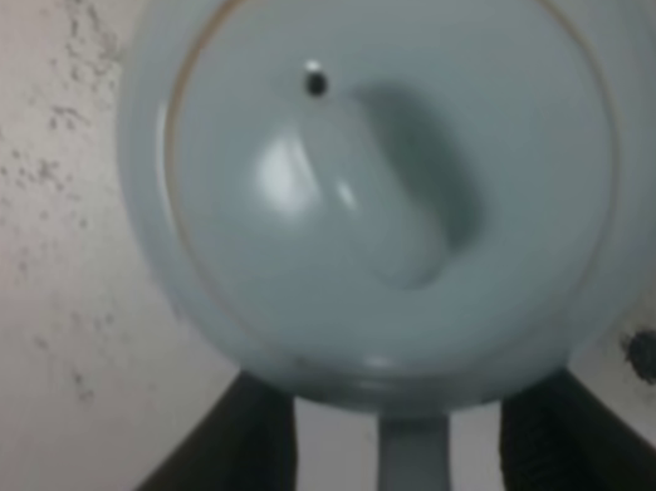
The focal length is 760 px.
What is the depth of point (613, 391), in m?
0.160
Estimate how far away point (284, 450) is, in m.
0.106
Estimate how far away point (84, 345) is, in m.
0.170
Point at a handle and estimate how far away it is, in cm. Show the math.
Location: (401, 240)
Opposite edges: (315, 107), (429, 282)
Size in pixels = √((429 − 315)² + (282 − 107)²) = 209 px
Real size ≈ 2.1 cm
Depth = focal length × real size / size in pixels = 760 × 2.1 / 209 = 7.6 cm
